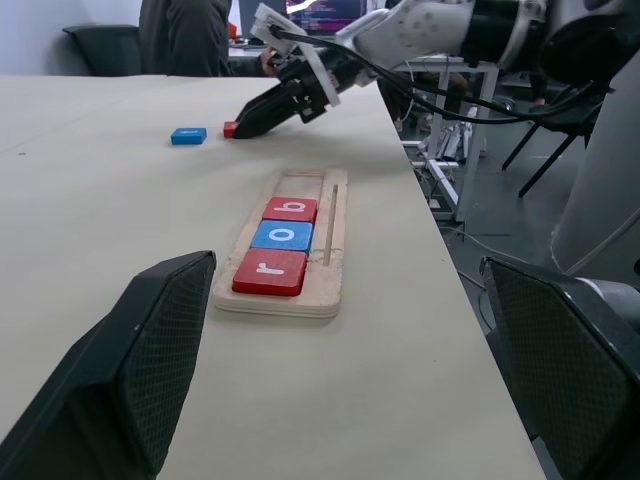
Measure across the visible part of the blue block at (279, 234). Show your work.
Actual size ≈ 3.0 cm
Opposite edges: (256, 233), (310, 237)
Size in pixels = √((310 − 256)² + (237 − 233)²) = 54 px
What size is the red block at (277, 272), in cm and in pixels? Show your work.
Actual size ≈ 3.1 cm
Opposite edges: (237, 270), (303, 274)
Size in pixels = √((303 − 237)² + (274 − 270)²) = 66 px
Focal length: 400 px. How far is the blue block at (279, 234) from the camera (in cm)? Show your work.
Distance from the camera = focal length × actual size / size in pixels = 400 × 3.0 / 54 = 22.2 cm
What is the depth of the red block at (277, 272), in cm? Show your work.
Distance from the camera = focal length × actual size / size in pixels = 400 × 3.1 / 66 = 18.8 cm
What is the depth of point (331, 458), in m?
0.118
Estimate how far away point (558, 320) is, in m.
0.071
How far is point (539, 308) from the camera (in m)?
0.077
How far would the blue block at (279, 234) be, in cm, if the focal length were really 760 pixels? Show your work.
Distance from the camera = focal length × actual size / size in pixels = 760 × 3.0 / 54 = 42.2 cm
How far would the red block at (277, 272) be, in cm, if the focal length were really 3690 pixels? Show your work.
Distance from the camera = focal length × actual size / size in pixels = 3690 × 3.1 / 66 = 173.3 cm
